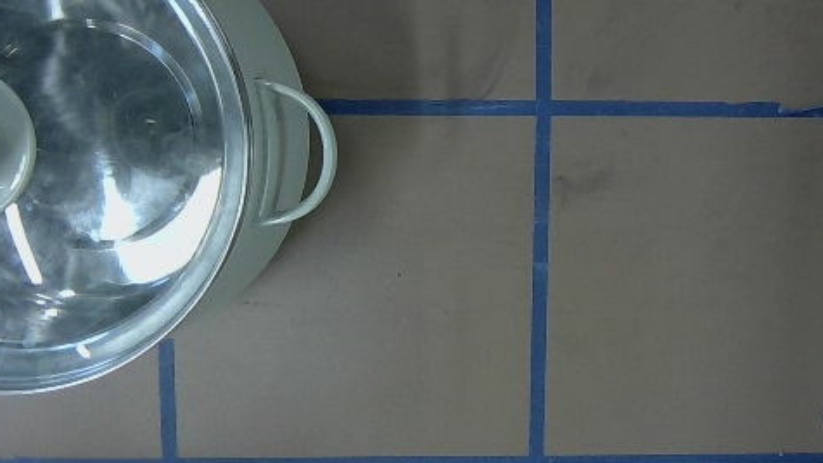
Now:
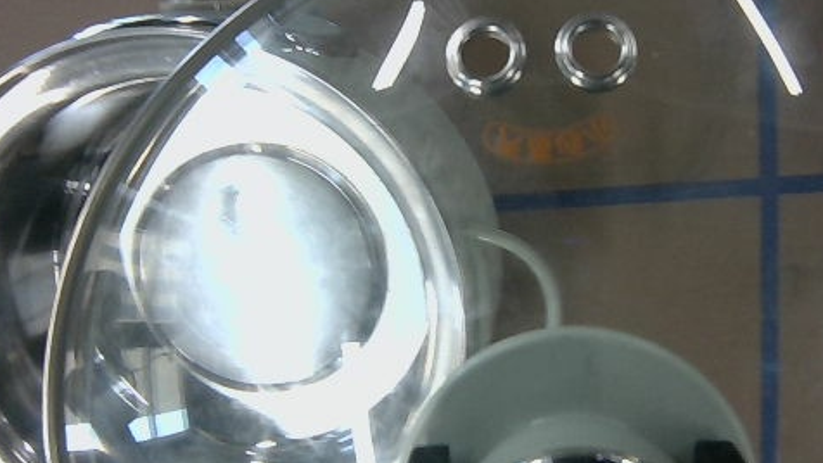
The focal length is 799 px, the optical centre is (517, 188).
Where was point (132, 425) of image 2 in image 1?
out of view
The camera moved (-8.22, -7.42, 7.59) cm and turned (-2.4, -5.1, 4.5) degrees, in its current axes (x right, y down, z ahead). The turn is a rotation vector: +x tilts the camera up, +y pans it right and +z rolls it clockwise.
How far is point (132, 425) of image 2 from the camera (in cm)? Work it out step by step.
Same point in image 1: out of view, so can't triangulate
Estimated depth ≈ 20.8 cm
